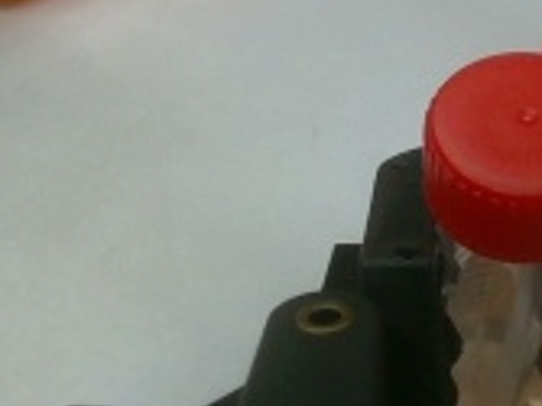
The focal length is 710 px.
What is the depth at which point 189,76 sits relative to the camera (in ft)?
0.989

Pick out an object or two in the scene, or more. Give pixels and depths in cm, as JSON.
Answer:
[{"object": "red-capped tube", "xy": [527, 164], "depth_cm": 6.8}]

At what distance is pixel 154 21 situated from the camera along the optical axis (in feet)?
1.072

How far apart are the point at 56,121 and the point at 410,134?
0.135m

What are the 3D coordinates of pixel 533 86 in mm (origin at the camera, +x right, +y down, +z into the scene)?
(28, -13, 73)

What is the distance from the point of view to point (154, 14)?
330 millimetres

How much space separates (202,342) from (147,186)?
6.8cm

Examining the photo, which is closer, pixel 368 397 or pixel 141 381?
pixel 368 397

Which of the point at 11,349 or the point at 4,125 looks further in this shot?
the point at 4,125

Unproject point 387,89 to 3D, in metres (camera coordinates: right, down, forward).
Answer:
(0.048, -0.047, 0.285)

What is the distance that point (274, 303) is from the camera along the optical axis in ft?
0.752

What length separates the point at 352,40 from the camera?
12.06 inches

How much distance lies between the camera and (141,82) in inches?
11.86

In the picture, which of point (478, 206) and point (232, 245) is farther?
point (232, 245)

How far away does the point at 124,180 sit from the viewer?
0.269 metres

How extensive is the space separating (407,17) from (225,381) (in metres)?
0.183

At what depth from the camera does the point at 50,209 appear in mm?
264

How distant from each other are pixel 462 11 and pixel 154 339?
0.197 metres
